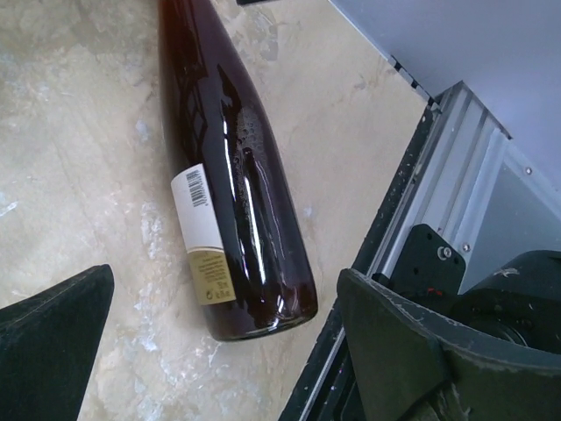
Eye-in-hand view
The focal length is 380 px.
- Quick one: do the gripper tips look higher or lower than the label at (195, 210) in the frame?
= Lower
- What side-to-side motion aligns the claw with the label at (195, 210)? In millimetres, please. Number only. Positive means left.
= +21
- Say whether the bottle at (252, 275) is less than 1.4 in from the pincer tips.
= No
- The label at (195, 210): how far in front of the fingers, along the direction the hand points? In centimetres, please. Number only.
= 7.0
